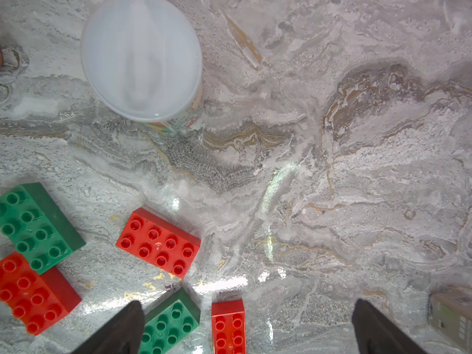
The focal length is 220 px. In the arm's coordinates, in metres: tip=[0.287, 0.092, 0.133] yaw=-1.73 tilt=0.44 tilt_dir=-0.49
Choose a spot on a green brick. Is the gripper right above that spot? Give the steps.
Green brick: at (167, 326)
Spot straight below the gripper: (229, 237)
Offset right in the image ≈ -0.057 m
Offset up in the image ≈ -0.071 m
Image right, in the arm's axes = (cos(yaw), sin(yaw)) = (cos(-1.73), sin(-1.73)) = (-0.159, -0.987)
Image up, in the arm's axes = (-sin(yaw), cos(yaw)) = (0.987, -0.159)
Move = offset right · image right + offset up · image up = -0.057 · (-0.159, -0.987) + (-0.071) · (0.987, -0.159) = (-0.061, 0.068) m
New position = tip + move = (0.287, 0.092) + (-0.061, 0.068) = (0.226, 0.160) m
Length of the move = √((-0.061)² + 0.068²) = 0.091 m
Lined up (within 0.02 m)? 0.091 ≥ 0.02, so no
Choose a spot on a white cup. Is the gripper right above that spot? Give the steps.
White cup: at (140, 57)
Spot straight below the gripper: (229, 237)
Offset right in the image ≈ -0.057 m
Offset up in the image ≈ 0.121 m
Image right, in the arm's axes = (cos(yaw), sin(yaw)) = (cos(-1.73), sin(-1.73)) = (-0.159, -0.987)
Image up, in the arm's axes = (-sin(yaw), cos(yaw)) = (0.987, -0.159)
Move = offset right · image right + offset up · image up = -0.057 · (-0.159, -0.987) + 0.121 · (0.987, -0.159) = (0.128, 0.037) m
New position = tip + move = (0.287, 0.092) + (0.128, 0.037) = (0.415, 0.129) m
Length of the move = √(0.128² + 0.037²) = 0.133 m
Lined up (within 0.02 m)? 0.133 ≥ 0.02, so no
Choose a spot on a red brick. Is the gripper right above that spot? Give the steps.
Red brick: at (158, 242)
Spot straight below the gripper: (229, 237)
Offset right in the image ≈ -0.063 m
Offset up in the image ≈ 0.002 m
Image right, in the arm's axes = (cos(yaw), sin(yaw)) = (cos(-1.73), sin(-1.73)) = (-0.159, -0.987)
Image up, in the arm's axes = (-sin(yaw), cos(yaw)) = (0.987, -0.159)
Move = offset right · image right + offset up · image up = -0.063 · (-0.159, -0.987) + 0.002 · (0.987, -0.159) = (0.012, 0.062) m
New position = tip + move = (0.287, 0.092) + (0.012, 0.062) = (0.299, 0.154) m
Length of the move = √(0.012² + 0.062²) = 0.063 m
Lined up (within 0.02 m)? 0.063 ≥ 0.02, so no
